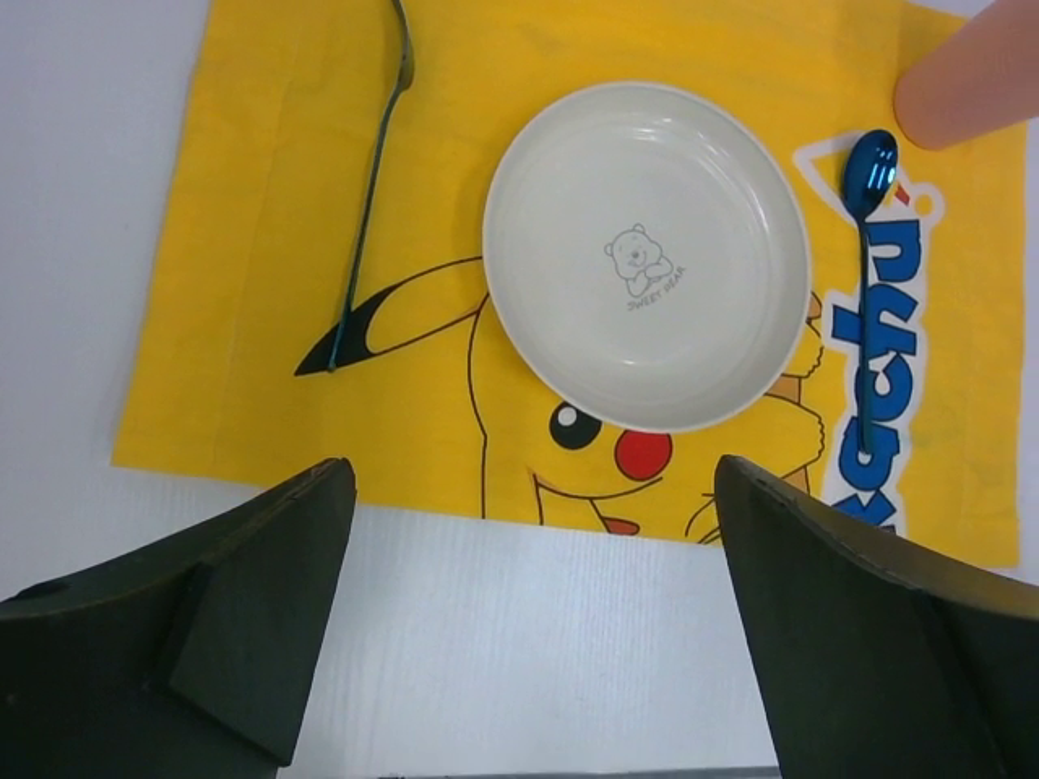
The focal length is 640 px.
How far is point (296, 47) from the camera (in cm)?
33.2
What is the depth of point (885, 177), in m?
0.403
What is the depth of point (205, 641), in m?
0.084
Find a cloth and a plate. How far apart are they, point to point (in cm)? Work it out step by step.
Cloth: pixel (442, 421), depth ~ 33.8 cm
Plate: pixel (646, 260), depth ~ 37.2 cm
Offset across the image ~ 14.8 cm
Depth offset = 37.2 - 33.8 = 3.4 cm
Distance = sqrt(offset across the image**2 + depth offset**2) = sqrt(14.8**2 + 3.4**2) = 15.2 cm
